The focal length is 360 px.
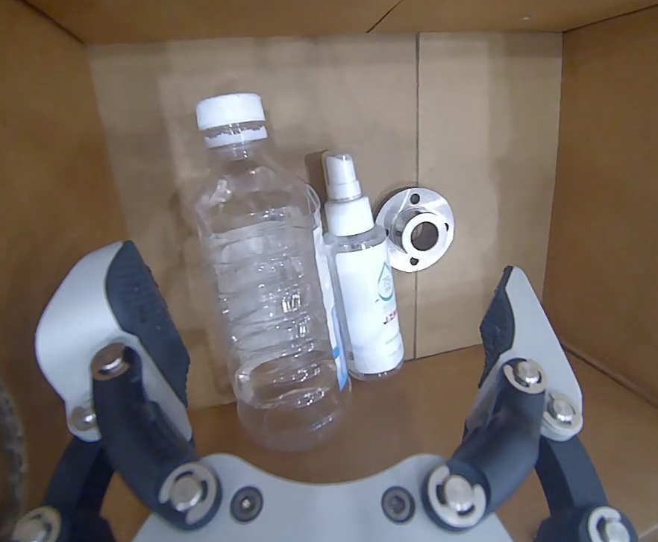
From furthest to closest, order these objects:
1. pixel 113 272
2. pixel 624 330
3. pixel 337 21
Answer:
pixel 624 330 > pixel 337 21 > pixel 113 272

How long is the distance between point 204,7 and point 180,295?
15.5 cm

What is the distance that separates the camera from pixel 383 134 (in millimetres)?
219

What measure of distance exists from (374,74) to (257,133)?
9.2 centimetres

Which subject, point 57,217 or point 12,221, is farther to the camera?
point 57,217

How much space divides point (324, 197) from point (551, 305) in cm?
19.9

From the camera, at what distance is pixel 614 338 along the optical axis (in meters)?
0.228

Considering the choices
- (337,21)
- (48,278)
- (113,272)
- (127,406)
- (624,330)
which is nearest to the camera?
(127,406)

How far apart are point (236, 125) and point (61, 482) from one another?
0.455 ft

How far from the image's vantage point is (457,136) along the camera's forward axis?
0.230 meters

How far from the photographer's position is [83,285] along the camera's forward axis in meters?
0.088

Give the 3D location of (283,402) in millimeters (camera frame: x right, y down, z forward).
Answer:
(-24, 70, 192)

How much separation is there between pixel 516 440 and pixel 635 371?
8.51 inches

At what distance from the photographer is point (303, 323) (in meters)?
0.183

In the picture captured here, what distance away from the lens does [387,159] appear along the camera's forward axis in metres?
0.225

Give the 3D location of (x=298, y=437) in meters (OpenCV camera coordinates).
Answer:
(-0.017, 0.093, 0.202)

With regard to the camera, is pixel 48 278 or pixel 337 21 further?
pixel 337 21

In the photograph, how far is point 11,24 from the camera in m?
0.110

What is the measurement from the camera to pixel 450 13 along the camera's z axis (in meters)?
0.174

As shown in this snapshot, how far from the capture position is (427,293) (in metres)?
0.261

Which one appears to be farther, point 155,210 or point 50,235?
point 155,210

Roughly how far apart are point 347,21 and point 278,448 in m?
0.234

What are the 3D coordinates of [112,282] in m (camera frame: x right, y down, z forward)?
(-0.056, 0.003, 0.091)
